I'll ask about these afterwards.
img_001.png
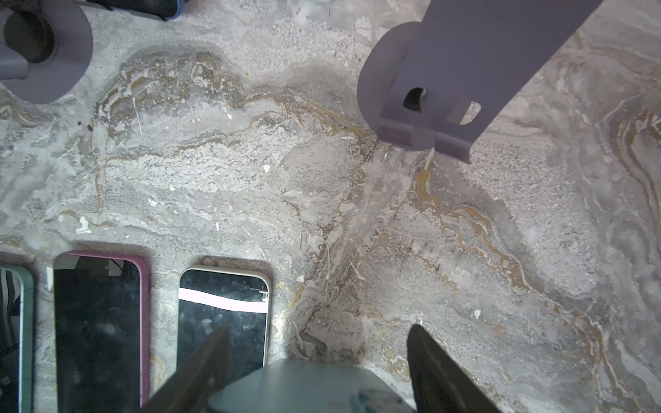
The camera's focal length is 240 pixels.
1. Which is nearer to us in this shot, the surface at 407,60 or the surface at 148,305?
The surface at 407,60
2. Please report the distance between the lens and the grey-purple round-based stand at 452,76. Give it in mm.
119 mm
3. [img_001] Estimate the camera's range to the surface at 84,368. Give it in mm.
181 mm
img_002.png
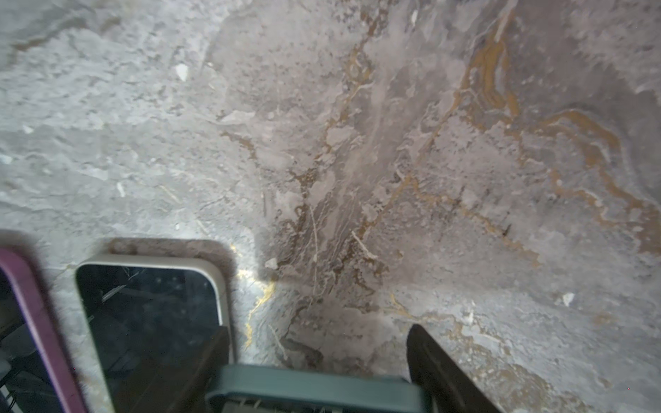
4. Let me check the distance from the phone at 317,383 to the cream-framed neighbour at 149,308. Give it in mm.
94 mm
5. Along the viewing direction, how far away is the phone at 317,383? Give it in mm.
66 mm
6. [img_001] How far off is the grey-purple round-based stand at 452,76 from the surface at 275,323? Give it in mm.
195 mm
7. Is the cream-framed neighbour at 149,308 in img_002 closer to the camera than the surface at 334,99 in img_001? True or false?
True
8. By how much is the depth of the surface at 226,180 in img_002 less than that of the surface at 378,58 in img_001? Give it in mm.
74 mm
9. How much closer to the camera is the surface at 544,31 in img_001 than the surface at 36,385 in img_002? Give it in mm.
25 mm
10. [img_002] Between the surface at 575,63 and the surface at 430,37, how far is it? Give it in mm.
55 mm
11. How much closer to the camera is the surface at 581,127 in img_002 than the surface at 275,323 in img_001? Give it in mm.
91 mm
